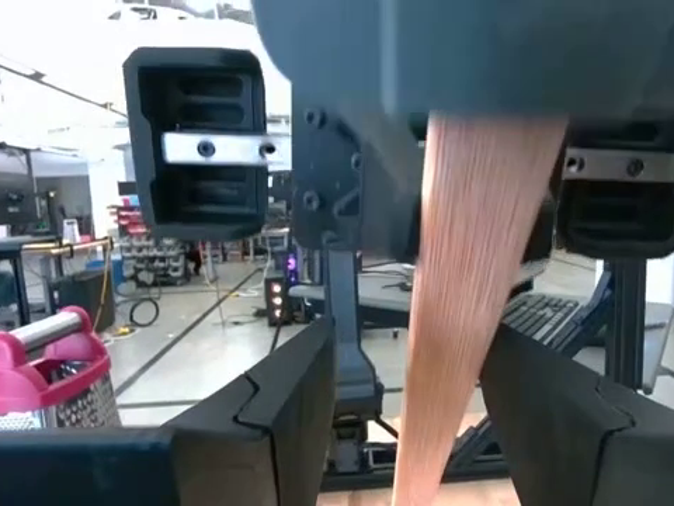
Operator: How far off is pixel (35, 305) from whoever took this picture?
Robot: 4.14 metres.
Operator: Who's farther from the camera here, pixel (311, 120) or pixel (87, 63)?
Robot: Pixel (87, 63).
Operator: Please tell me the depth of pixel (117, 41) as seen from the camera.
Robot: 4.20 metres.
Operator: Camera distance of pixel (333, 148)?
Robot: 0.13 metres.
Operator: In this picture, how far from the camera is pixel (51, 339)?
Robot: 0.46 metres.
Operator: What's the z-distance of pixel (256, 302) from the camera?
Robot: 5.00 metres.
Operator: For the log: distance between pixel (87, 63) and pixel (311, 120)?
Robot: 5.11 metres.
